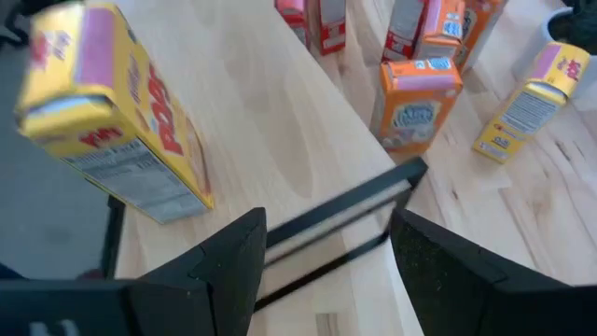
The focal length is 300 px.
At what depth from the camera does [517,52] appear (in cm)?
48.0

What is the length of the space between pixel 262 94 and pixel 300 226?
144 mm

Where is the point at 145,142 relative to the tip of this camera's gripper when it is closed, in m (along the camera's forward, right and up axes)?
(0.037, -0.087, 0.032)

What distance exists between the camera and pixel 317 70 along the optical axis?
0.286m

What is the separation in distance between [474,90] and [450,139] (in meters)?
0.101

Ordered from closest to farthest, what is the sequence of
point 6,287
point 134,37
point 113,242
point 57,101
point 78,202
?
point 6,287, point 57,101, point 134,37, point 113,242, point 78,202

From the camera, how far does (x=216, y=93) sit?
0.282 m

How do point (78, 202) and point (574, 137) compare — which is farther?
point (78, 202)

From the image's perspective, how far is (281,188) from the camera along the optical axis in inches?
9.09

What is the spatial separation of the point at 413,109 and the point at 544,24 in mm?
245

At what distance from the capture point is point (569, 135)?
40.3 cm

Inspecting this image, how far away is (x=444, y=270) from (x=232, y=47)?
30.4 centimetres

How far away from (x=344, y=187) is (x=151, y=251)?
148 millimetres

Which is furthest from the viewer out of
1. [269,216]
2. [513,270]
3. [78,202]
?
[78,202]

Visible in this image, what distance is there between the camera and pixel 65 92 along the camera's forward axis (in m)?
0.121

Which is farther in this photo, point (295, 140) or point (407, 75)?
point (407, 75)

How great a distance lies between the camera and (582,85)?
407mm

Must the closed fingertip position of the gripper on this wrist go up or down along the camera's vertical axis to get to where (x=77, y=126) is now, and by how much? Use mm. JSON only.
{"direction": "up", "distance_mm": 37}

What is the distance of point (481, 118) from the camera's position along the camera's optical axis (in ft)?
1.396

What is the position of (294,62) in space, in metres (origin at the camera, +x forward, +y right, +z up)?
(0.293, -0.008, 0.105)

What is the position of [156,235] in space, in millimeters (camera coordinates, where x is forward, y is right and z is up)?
(221, -107, -47)

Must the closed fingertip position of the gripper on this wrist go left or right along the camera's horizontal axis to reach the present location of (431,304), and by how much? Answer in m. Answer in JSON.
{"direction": "right", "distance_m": 0.023}

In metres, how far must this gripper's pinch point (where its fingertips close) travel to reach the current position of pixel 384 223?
0.273

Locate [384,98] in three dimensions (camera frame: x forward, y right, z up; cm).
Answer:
(31.7, 8.6, 7.6)

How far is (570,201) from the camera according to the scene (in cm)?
36.2

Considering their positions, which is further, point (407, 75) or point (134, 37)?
point (407, 75)

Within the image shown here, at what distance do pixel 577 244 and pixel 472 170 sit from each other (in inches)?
5.23
